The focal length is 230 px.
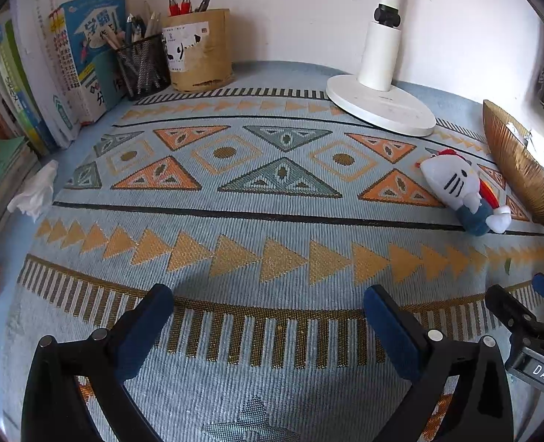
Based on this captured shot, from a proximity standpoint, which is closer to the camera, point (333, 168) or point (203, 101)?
point (333, 168)

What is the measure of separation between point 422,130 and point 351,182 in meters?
0.141

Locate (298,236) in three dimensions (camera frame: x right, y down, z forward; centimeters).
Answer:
(1.6, 0.9, 13.4)

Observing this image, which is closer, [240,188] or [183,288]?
[183,288]

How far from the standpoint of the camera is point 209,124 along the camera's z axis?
0.688ft

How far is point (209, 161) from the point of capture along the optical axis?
174 mm

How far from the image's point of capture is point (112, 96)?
25.9 centimetres

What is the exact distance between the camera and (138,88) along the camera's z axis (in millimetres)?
263

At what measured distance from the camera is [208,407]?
0.251 ft

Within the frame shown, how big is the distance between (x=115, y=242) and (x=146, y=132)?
14.0cm

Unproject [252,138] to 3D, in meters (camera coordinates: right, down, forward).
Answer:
(-0.017, -0.074, 0.193)

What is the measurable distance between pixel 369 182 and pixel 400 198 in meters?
0.028

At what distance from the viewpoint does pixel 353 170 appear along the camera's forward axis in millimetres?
171

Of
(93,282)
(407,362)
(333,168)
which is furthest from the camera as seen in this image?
(333,168)

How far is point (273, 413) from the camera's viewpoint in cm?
7.7

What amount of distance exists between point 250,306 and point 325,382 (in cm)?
5.5

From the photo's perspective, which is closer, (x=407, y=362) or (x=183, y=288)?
(x=407, y=362)

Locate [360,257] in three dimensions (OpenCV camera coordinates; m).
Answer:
(0.052, 0.022, 0.126)

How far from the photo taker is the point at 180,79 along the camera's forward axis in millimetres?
248

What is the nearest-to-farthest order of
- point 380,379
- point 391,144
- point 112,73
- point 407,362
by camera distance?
point 407,362, point 380,379, point 391,144, point 112,73

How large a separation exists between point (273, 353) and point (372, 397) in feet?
0.187

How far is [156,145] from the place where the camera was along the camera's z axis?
19.1 cm

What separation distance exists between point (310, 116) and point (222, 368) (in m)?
0.231
